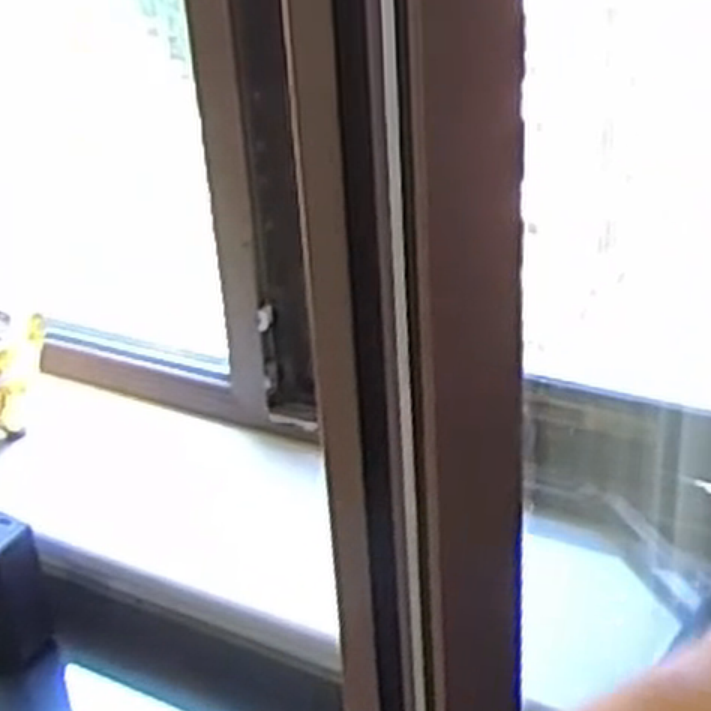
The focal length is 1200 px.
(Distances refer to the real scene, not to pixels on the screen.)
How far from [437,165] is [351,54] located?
44mm

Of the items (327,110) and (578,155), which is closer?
(327,110)

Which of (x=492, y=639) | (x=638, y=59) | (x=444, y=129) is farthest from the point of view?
(x=638, y=59)

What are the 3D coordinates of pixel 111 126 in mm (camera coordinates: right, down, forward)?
(-342, -319, 1656)

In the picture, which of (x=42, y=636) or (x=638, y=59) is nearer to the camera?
(x=638, y=59)

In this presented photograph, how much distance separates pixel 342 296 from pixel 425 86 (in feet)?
0.310

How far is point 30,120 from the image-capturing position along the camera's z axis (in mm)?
1554

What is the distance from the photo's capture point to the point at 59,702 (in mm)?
1067

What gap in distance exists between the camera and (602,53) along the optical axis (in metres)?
0.769

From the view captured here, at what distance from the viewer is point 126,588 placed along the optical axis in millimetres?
1076

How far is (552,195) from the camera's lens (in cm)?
79.2

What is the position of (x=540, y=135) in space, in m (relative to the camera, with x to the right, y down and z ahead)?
(0.117, -0.140, 0.773)

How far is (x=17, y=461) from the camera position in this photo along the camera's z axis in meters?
1.177

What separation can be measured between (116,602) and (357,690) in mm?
644

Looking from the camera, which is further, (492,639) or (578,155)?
(578,155)

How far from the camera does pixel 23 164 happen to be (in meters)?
1.545

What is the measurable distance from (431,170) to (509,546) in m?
0.164

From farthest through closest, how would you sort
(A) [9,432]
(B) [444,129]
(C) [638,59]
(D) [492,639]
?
(A) [9,432]
(C) [638,59]
(D) [492,639]
(B) [444,129]

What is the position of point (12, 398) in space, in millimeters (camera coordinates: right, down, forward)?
(-329, 41, 1133)

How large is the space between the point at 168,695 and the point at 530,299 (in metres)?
0.579

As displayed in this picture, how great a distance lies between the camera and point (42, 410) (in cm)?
119.1

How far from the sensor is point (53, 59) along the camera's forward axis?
158.3cm

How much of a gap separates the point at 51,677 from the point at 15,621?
3.24 inches
